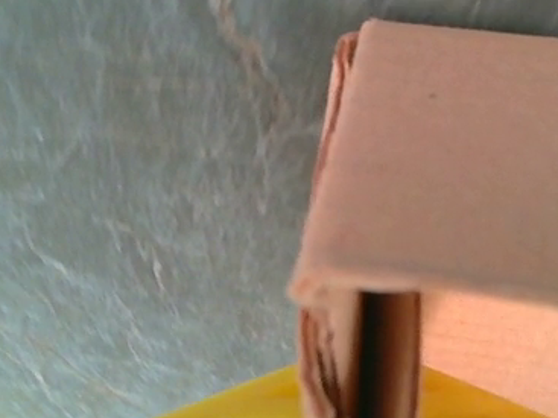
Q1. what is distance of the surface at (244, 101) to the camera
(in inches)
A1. I'd say 2.9 in.

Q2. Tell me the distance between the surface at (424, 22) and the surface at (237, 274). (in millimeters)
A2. Looks like 54 mm.

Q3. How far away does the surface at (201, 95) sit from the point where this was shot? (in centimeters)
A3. 7.4 cm.

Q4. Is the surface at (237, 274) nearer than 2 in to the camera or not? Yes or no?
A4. No

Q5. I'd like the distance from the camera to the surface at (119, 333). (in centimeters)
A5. Close to 12.3 cm.

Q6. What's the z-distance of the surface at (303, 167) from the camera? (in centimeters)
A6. 7.9 cm, roughly.

